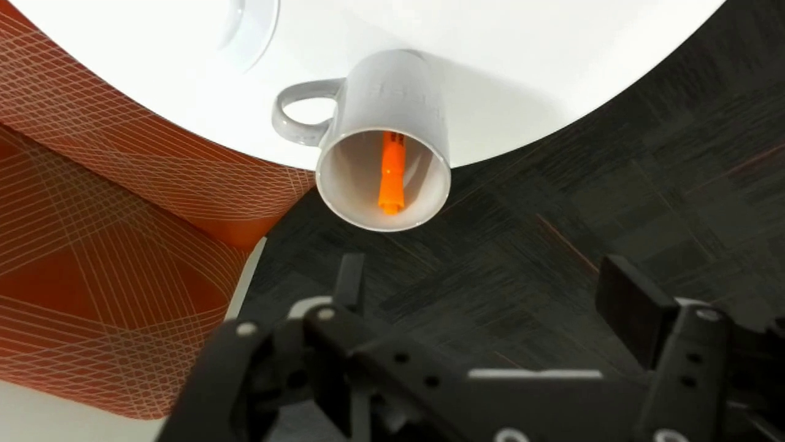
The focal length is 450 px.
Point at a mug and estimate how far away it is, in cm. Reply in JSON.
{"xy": [385, 96], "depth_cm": 29.3}
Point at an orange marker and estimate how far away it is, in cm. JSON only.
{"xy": [394, 145], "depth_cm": 33.5}
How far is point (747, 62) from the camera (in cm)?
108.2
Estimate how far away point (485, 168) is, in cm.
133.1
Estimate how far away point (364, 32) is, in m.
0.347
